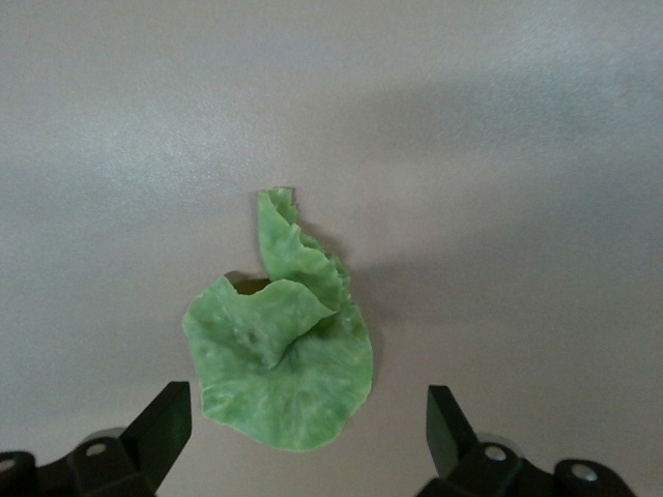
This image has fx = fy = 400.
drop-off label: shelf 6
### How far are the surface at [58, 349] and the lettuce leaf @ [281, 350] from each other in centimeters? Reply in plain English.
The 3D distance between the surface at [58, 349] and the lettuce leaf @ [281, 350] comes to 13.3 centimeters.

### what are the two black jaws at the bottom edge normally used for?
They are normally used to grip and hold objects.

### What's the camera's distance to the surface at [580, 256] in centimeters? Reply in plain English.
Looking through the camera, the surface at [580, 256] is about 21.1 centimeters away.

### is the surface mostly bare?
Yes, mostly bare

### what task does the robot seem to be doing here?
Probably picking up the leafy item

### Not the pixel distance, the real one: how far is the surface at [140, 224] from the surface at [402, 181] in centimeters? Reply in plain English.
The segment joining the surface at [140, 224] and the surface at [402, 181] has a length of 13.8 centimeters.

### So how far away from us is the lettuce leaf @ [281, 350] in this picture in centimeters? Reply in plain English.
The photo places the lettuce leaf @ [281, 350] at a depth of 21.6 centimeters.

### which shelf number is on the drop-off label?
The drop-off label says shelf 6.

